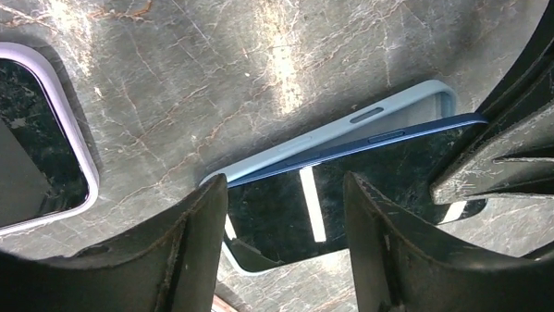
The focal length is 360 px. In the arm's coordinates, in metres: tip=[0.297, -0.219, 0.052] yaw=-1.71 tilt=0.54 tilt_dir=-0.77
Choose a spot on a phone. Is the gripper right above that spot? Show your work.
Phone: pixel (42, 175)
Spot straight below the gripper: (257, 139)
Error right in the picture ~ -0.094 m
Error up in the picture ~ 0.006 m (as if seen from straight overhead; perspective puts the point's pixel below the landing spot)
Picture right, in the arm's axes = (cos(yaw), sin(yaw)) = (cos(-1.71), sin(-1.71)) = (-0.139, -0.990)
Picture up, in the arm's axes = (-sin(yaw), cos(yaw)) = (0.990, -0.139)
Move = error right * picture right + error up * picture up = -0.094 * (-0.139, -0.990) + 0.006 * (0.990, -0.139) = (0.019, 0.092) m
Target = tip + move = (0.297, -0.219) + (0.019, 0.092) = (0.316, -0.127) m
Distance to move = sqrt(0.019**2 + 0.092**2) = 0.094 m
Lined up (within 0.02 m)? 0.094 >= 0.02, so no
